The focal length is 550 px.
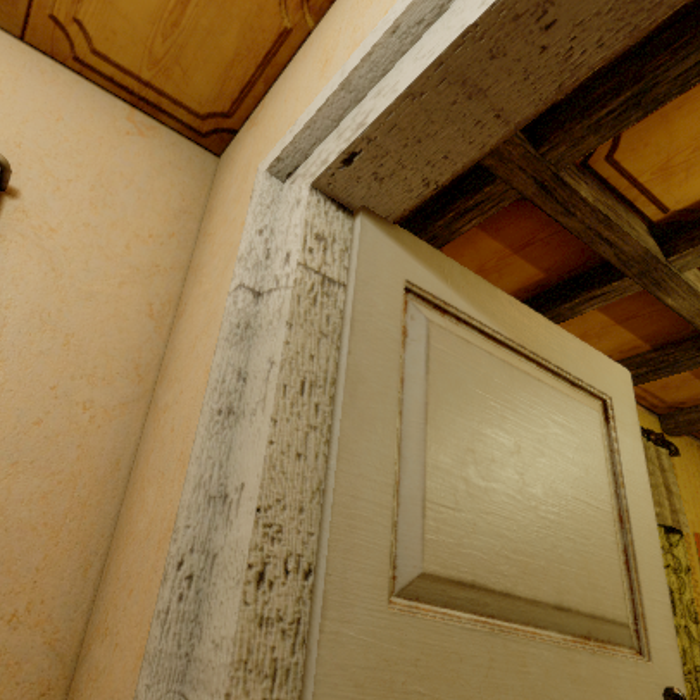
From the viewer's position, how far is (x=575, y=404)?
5.12ft

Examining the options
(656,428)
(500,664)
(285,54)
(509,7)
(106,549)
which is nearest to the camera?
(509,7)

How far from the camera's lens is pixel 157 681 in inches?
32.9

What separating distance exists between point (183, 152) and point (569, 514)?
1.81 metres

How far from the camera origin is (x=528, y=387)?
1.45 m

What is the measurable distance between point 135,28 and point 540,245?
6.01 ft

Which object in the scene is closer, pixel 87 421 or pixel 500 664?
pixel 500 664

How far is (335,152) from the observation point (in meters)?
1.18

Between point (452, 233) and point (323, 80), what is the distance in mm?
1037

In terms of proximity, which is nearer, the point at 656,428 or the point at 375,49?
the point at 375,49

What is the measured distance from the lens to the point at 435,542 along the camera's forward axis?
1.06m

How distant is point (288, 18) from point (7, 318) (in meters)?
1.25

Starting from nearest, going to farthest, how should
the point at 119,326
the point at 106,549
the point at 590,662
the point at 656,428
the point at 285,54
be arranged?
the point at 590,662
the point at 106,549
the point at 119,326
the point at 285,54
the point at 656,428

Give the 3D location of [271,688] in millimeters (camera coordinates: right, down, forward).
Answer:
(-118, 497, 798)

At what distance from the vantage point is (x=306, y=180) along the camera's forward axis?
49.8 inches

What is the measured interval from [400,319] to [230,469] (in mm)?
489

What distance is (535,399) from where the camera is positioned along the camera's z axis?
4.75ft

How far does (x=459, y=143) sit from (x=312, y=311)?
440 millimetres

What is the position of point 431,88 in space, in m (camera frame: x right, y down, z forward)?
(0.14, -0.47, 1.02)

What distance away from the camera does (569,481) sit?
1415 mm

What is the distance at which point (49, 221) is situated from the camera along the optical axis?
1672mm

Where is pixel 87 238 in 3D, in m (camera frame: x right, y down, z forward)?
(-0.86, -0.36, 1.73)

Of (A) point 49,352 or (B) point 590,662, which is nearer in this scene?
(B) point 590,662
